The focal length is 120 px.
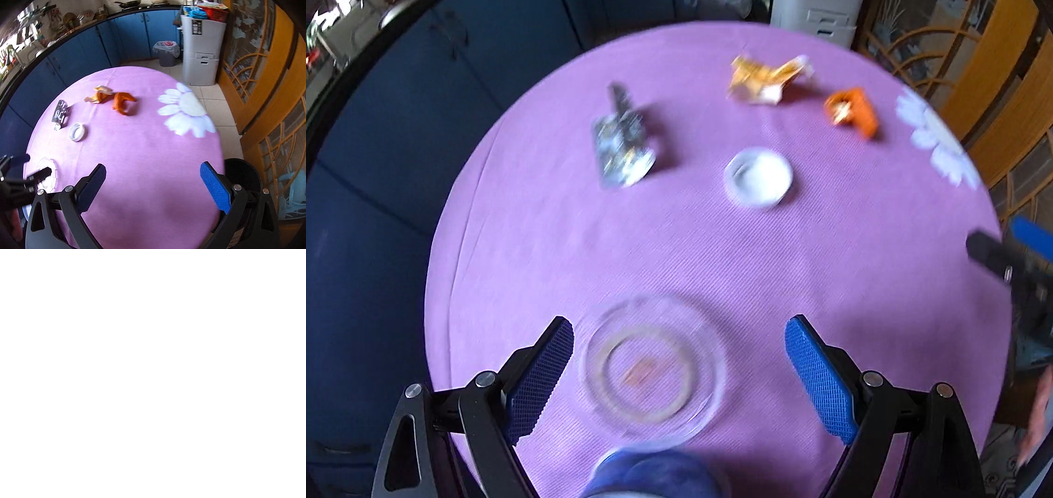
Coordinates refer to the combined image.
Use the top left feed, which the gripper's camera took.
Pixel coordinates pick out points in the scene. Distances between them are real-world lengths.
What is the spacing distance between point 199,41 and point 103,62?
0.948 metres

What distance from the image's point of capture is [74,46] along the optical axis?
1.819 ft

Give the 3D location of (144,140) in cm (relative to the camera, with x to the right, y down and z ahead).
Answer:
(-1.2, 1.7, 17.7)

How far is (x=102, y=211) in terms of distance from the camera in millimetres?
129

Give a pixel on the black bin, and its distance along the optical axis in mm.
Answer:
[245, 172], 259 mm

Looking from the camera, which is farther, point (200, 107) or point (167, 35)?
point (167, 35)

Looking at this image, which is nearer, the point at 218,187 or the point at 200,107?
the point at 218,187

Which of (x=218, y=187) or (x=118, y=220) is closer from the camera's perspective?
(x=218, y=187)

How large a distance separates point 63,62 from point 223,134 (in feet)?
4.030

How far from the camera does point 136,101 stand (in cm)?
22.1

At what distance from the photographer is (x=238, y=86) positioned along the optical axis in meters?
0.680

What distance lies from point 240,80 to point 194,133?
32.76 inches

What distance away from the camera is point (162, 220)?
4.57 inches

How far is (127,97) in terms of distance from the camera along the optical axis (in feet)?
0.689

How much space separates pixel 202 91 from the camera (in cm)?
100.5

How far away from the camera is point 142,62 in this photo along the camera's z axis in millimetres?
1412

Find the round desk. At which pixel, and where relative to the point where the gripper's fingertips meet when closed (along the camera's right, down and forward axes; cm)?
(145, 149), offset (-1.1, -0.7, 4.0)

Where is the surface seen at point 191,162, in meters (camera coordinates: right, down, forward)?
(0.053, 0.044, 0.149)

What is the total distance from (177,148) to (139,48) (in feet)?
5.121

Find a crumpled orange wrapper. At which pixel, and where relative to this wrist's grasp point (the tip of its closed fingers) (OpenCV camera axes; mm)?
(120,103), offset (-57, -81, 66)
